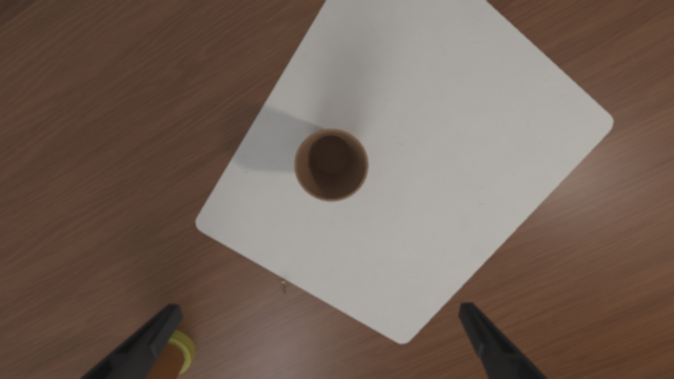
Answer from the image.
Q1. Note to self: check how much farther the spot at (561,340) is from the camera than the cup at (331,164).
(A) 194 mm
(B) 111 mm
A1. (B) 111 mm

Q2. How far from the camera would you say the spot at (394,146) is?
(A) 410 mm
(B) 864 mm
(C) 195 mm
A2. (A) 410 mm

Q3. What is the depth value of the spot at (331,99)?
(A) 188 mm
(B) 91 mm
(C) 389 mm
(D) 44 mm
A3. (C) 389 mm

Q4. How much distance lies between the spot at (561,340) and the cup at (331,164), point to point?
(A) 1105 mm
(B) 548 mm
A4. (B) 548 mm

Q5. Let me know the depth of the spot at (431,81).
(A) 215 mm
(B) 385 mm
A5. (B) 385 mm

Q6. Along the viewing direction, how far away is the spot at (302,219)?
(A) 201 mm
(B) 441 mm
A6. (B) 441 mm

